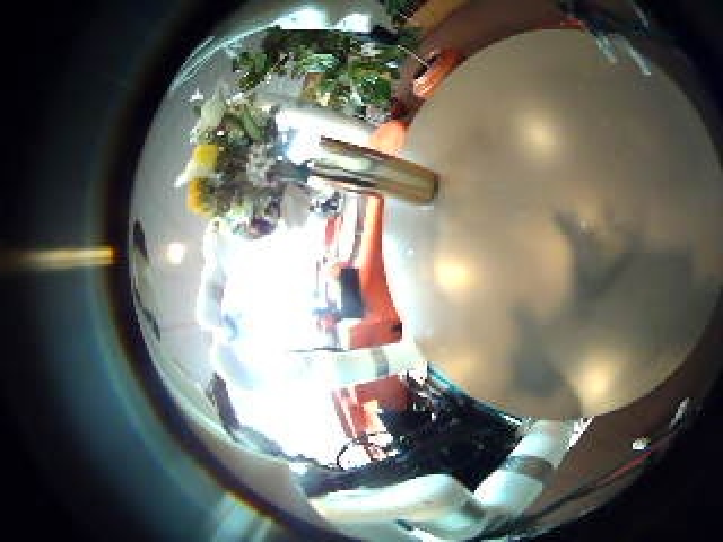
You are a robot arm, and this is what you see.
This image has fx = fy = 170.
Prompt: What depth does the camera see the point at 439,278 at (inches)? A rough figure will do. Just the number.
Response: 14

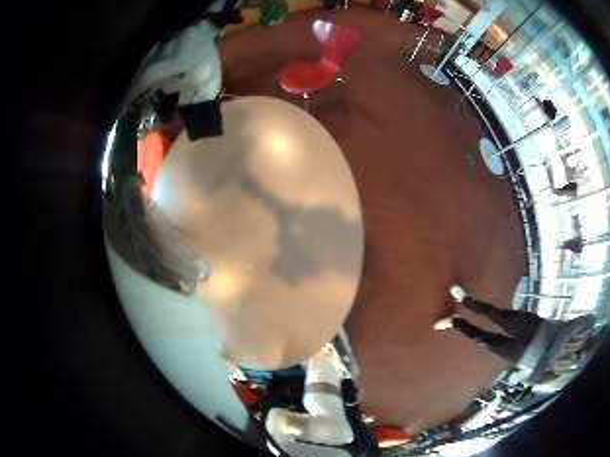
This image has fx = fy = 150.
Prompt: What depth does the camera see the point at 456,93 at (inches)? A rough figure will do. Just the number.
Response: 31

